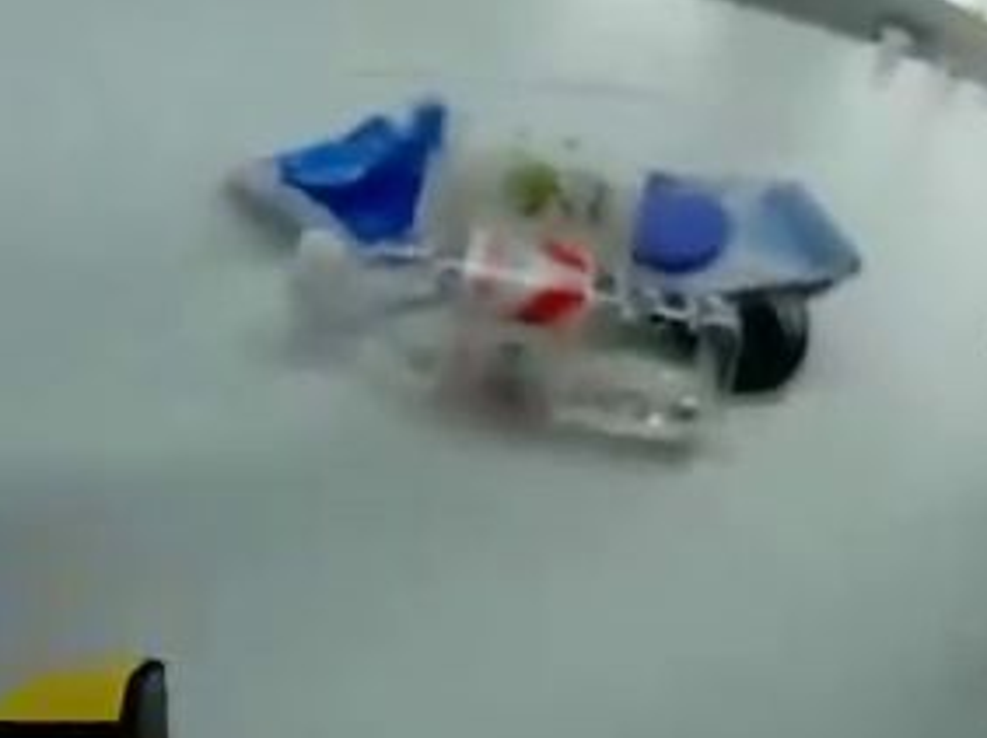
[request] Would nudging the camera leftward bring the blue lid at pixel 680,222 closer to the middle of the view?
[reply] No
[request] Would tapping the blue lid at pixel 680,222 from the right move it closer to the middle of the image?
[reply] Yes
